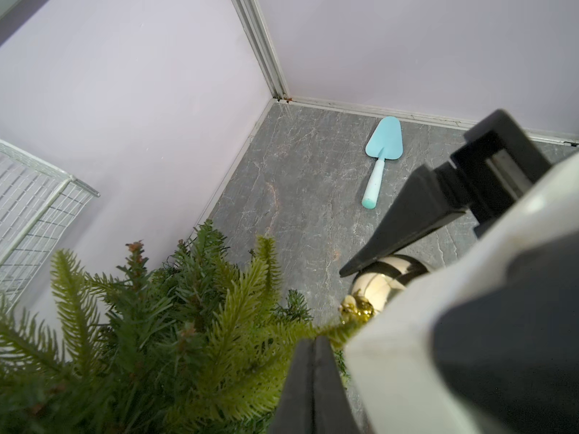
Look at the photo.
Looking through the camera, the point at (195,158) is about 0.53 meters away.
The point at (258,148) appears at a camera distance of 0.61 meters.
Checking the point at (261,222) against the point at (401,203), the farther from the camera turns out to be the point at (261,222).
